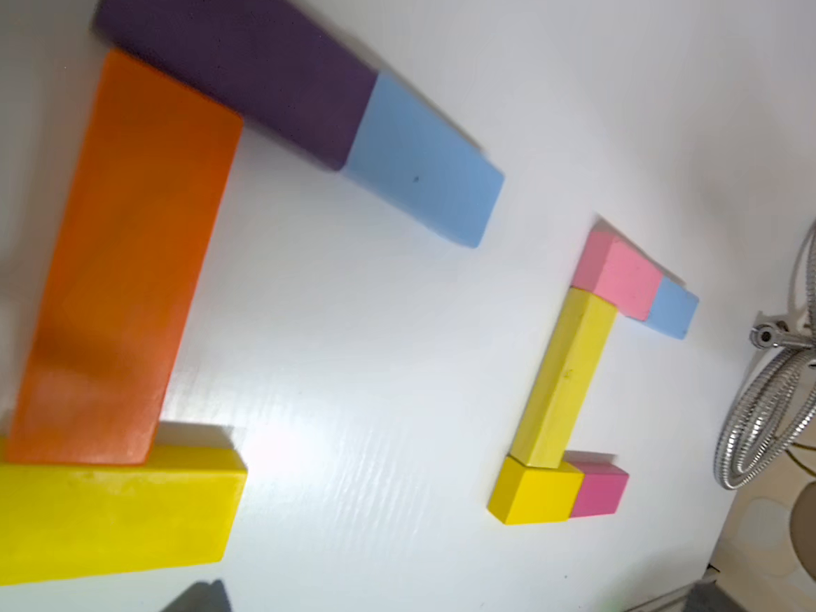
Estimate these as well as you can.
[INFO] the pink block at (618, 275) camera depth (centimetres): 24.0
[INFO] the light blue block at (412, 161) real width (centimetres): 3.1
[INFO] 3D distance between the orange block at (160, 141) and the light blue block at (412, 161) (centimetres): 6.8
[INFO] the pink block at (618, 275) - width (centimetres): 2.9
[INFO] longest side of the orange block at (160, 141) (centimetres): 8.8
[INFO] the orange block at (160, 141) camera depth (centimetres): 10.8
